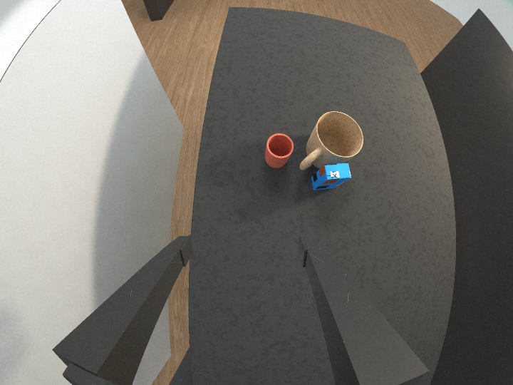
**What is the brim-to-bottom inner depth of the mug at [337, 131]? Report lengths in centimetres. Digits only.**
6.5

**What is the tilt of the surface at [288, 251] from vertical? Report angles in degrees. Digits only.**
90

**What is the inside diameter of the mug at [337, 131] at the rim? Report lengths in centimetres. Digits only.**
7.1

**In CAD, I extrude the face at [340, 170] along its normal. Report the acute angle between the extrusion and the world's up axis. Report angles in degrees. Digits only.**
0

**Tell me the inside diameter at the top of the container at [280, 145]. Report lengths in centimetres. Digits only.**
3.3

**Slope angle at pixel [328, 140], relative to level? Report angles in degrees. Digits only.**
0

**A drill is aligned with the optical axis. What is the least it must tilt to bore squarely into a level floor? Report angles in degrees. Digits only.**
12

